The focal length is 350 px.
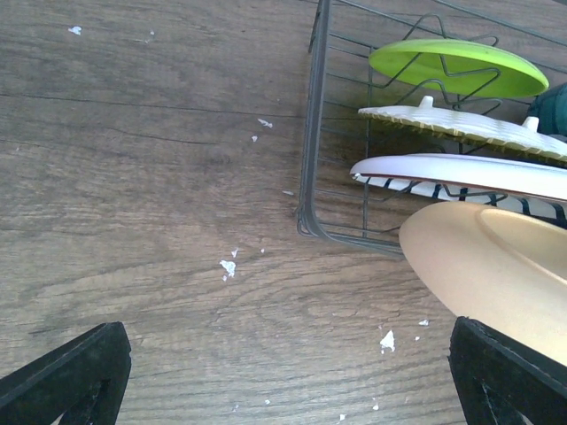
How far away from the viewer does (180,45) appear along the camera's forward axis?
0.325m

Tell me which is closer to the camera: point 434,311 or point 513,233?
point 513,233

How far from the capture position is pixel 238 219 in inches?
12.16

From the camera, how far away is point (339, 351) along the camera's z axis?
31.0 centimetres

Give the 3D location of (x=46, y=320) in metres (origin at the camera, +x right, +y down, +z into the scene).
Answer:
(-0.181, 0.079, 0.258)

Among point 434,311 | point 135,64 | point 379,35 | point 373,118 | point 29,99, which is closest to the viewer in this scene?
point 373,118

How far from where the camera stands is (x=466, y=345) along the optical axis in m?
0.086

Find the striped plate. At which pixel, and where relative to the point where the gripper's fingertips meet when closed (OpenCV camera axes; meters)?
(461, 169), offset (0.090, -0.059, 0.084)

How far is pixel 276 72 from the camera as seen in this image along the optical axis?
34.6 cm

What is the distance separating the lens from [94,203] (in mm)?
281

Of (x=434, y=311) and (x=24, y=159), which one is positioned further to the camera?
(x=434, y=311)

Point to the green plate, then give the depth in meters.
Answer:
[456,66], 0.294 meters

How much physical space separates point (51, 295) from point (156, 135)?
0.153 m

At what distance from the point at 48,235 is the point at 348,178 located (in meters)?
0.264

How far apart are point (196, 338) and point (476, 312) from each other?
20.9 centimetres

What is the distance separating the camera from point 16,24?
0.956 ft

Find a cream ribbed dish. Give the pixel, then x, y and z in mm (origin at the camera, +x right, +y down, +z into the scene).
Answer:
(461, 124), at (107, -56, 212)

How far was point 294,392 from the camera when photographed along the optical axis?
0.964 ft

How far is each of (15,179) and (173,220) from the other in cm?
12.4

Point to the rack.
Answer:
[312,133]

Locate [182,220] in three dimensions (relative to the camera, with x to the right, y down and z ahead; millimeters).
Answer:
(-89, 4, 296)
